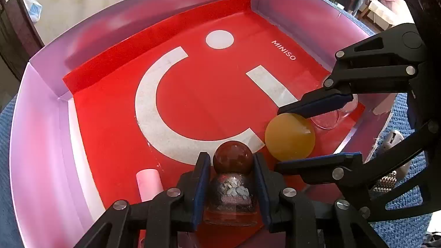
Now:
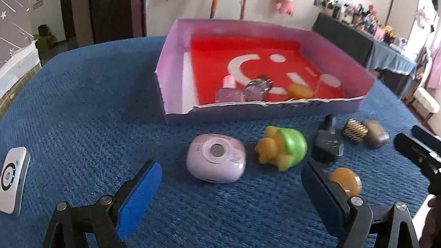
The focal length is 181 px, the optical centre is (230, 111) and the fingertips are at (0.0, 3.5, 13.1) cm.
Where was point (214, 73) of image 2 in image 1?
[118, 137]
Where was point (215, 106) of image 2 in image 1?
out of view
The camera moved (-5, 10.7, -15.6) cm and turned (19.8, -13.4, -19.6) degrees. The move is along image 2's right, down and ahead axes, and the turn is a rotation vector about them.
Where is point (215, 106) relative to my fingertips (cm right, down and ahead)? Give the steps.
Same point in image 1: out of view, so can't triangulate
Depth ≈ 17.0 cm
Right of the camera = (x - centre x) × depth / focal length = (215 - 230) × 17.0 / 181 = -1.4 cm
Down from the camera = (y - centre y) × depth / focal length = (106 - 111) × 17.0 / 181 = -0.5 cm
From the fingertips = (right, down, depth) - fingertips = (-1.4, -0.5, 17.0) - (0.0, 3.5, 13.1) = (-1.4, -4.0, 3.9) cm
Is that point where the fingertips would close? no
